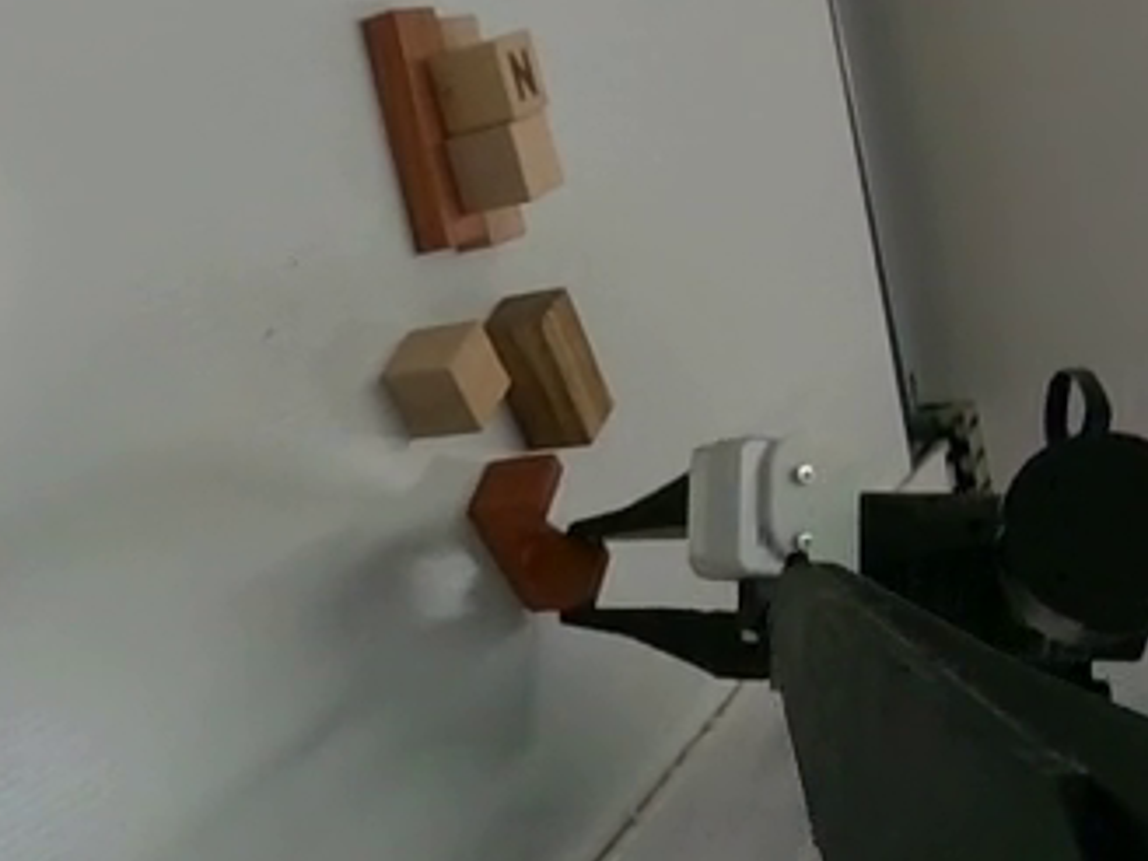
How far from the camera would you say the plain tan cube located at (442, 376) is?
48.0 centimetres
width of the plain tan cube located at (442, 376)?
4.0 centimetres
